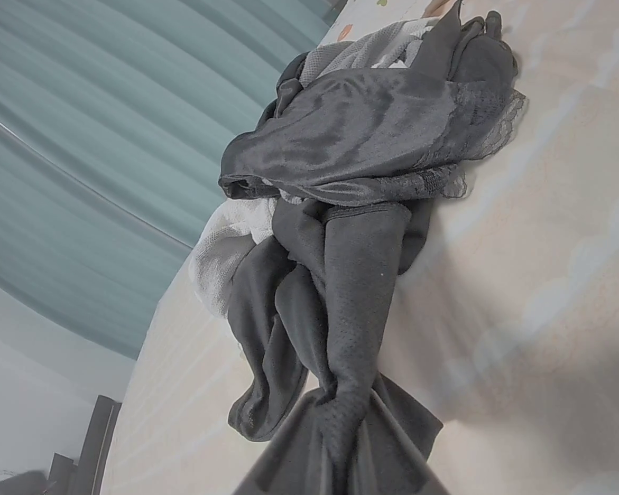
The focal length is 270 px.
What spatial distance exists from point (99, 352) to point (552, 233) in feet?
10.453

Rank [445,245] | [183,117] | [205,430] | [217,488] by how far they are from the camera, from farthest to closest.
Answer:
[183,117], [205,430], [217,488], [445,245]

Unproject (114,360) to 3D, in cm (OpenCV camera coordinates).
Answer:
(-192.4, 108.6, 226.0)

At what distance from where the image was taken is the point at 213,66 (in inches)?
47.91

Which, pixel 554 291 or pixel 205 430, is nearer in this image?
pixel 554 291

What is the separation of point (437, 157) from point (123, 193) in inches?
73.42

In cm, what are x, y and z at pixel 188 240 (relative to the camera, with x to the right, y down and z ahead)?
(-80.9, -4.6, 176.9)

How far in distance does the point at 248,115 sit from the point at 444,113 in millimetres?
1428

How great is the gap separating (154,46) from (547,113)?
164.9 cm

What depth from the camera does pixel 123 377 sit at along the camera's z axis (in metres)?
2.218

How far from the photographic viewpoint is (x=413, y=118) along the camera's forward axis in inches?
6.98

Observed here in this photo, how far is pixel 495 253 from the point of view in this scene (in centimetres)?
13.1

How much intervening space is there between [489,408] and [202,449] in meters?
0.345

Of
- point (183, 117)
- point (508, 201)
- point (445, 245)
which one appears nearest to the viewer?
point (508, 201)

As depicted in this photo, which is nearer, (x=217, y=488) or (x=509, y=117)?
(x=509, y=117)

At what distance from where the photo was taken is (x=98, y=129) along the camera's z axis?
1.279 meters

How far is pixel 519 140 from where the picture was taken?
0.146 m

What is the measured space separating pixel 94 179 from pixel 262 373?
1855 mm

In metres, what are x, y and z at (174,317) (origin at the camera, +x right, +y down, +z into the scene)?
(-0.451, 0.232, 0.854)

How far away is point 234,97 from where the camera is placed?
52.10 inches

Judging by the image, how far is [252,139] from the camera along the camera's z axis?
9.26 inches

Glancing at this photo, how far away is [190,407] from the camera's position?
1.262 ft

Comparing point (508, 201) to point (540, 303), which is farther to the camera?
point (508, 201)
